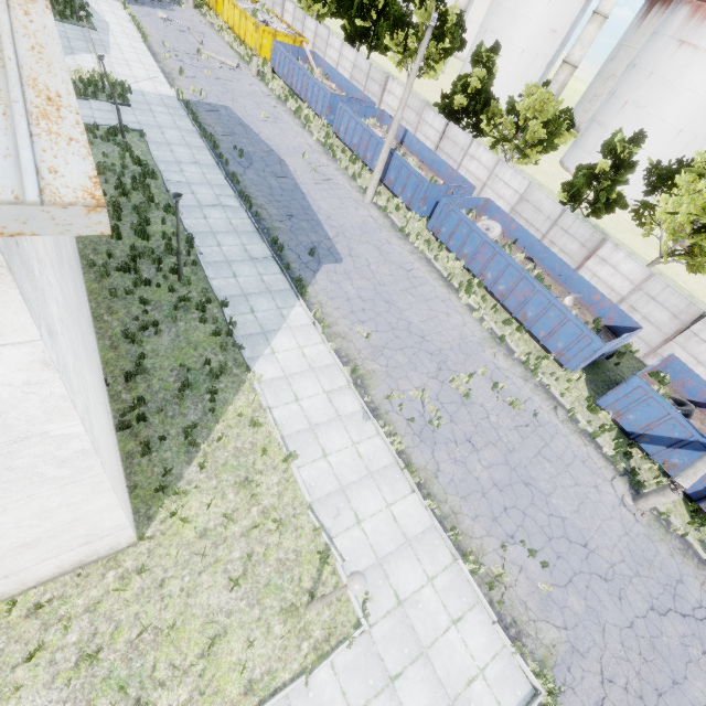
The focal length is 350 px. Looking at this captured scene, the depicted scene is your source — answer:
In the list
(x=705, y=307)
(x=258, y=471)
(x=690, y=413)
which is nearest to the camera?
(x=258, y=471)

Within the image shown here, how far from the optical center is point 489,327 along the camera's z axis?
1717 centimetres

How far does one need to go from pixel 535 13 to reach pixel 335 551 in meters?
69.2

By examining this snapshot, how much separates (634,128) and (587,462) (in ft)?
155

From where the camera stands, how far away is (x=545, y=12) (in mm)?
47750

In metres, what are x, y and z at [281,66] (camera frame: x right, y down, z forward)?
(-6.46, -26.00, 32.06)

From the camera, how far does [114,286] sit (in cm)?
1177

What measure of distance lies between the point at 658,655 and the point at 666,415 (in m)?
8.23

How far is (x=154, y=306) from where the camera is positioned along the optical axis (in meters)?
11.8

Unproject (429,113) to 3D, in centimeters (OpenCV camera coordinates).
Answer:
(611, -1911, 2811)

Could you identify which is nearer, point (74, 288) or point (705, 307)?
point (74, 288)

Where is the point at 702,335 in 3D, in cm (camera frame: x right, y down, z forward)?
(1746, -86, 1766)

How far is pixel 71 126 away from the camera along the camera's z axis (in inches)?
88.7

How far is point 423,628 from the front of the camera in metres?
8.29

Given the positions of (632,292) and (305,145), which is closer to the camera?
(632,292)

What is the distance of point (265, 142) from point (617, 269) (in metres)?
22.7

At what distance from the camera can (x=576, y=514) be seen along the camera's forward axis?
464 inches

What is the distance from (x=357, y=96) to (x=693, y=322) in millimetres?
29771

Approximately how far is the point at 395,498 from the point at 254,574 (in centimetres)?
417

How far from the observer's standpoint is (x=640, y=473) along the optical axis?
14.1 m

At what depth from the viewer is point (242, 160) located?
66.4 feet

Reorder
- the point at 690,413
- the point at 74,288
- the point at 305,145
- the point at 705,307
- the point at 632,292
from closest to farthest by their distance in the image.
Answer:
the point at 74,288, the point at 690,413, the point at 632,292, the point at 305,145, the point at 705,307

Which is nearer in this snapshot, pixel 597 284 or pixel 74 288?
pixel 74 288
